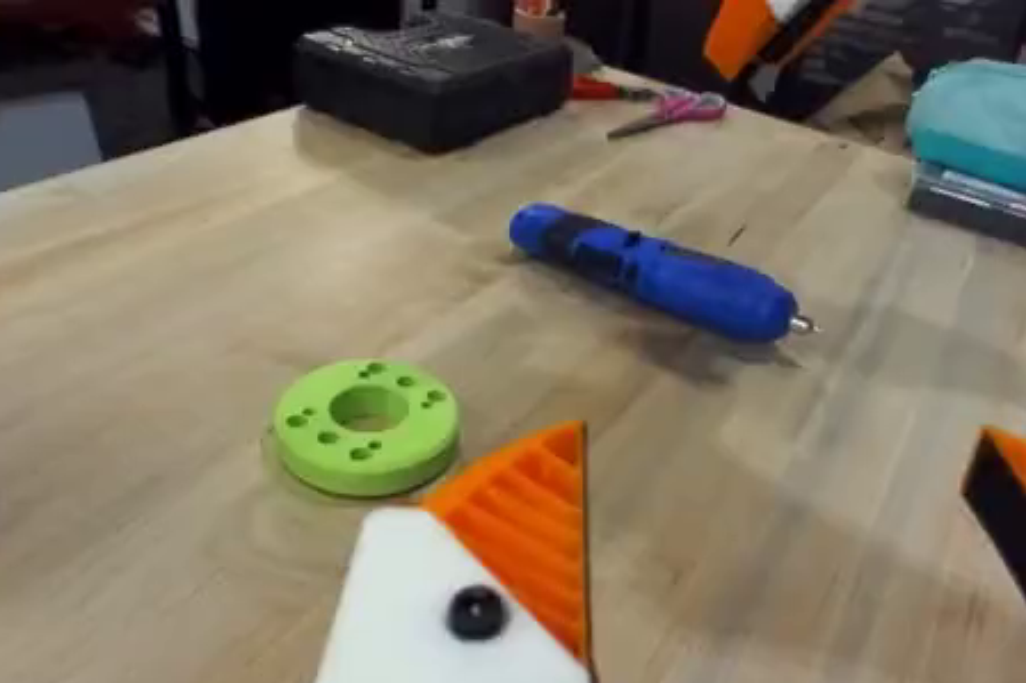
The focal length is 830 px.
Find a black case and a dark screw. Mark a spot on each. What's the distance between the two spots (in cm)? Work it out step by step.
Black case: at (437, 81), depth ≈ 69.0 cm
Dark screw: at (478, 615), depth ≈ 12.6 cm
Gap across the image ≈ 32.8 cm
Depth gap = 69.0 - 12.6 = 56.4 cm
Total distance = √(gap across the image² + depth gap²) = √(32.8² + 56.4²) = 65.2 cm
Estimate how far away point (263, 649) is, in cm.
31.6
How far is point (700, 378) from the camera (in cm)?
50.6
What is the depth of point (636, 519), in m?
0.401
